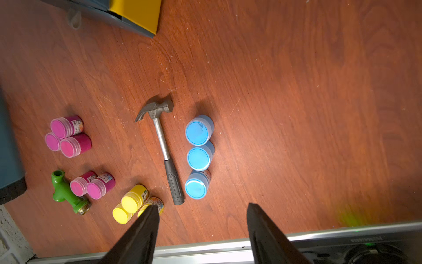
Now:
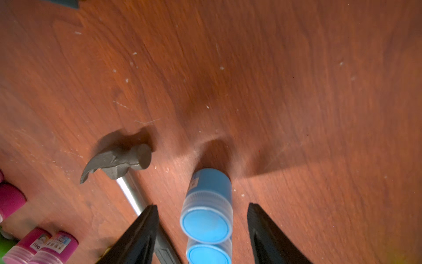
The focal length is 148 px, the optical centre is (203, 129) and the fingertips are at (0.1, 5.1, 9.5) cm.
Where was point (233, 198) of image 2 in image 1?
[215, 135]
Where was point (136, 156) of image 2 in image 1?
[167, 104]
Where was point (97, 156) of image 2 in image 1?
[146, 105]
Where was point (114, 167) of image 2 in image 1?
[155, 109]
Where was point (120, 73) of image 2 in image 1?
[164, 65]
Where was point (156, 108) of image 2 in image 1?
[178, 82]
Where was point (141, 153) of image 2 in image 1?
[169, 103]
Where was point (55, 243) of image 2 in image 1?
[103, 177]
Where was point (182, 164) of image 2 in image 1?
[188, 113]
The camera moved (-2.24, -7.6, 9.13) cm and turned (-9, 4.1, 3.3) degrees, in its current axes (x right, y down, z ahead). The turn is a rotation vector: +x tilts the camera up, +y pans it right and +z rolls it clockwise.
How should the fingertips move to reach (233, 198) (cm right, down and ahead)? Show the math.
Same point in image 1: (215, 135)
Lens distortion: small
With the camera's turn undone = (215, 135) rotated by (9, -4.1, -3.3) degrees = (204, 111)
Disparity in y = 111 - 198 = -87 px
Pixels from centre = 111 - 129 = -18 px
Depth = (focal length * move down - pixels from centre * move ahead) / disparity = (148 * (-7.6) - (-18) * 9.13) / (-87) = (-1124.8 - (-164.34)) / (-87) = -960.46 / (-87) = 11.0 cm
Right of the camera ~ 2.2 cm
Down from the camera ~ 4.8 cm
Offset = (right, down, depth) - fingertips = (2.2, 4.8, 11.0) - (0.1, 5.1, 9.5) = (2.1, -0.3, 1.5) cm
Would closing now pinch that exact spot? maybe
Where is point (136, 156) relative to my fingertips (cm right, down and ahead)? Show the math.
Same point in image 1: (167, 104)
Lens distortion: small, but non-square pixels can throw off triangulation
Depth ~ 9.9 cm
Right of the camera = (x - centre x) * depth / focal length = (136 - 203) * 9.9 / 148 = -4.5 cm
Down from the camera = (y - centre y) * depth / focal length = (156 - 129) * 9.9 / 148 = 1.8 cm
Offset = (right, down, depth) - fingertips = (-4.5, 1.8, 9.9) - (0.1, 5.1, 9.5) = (-4.6, -3.3, 0.4) cm
Would closing now pinch that exact spot? no
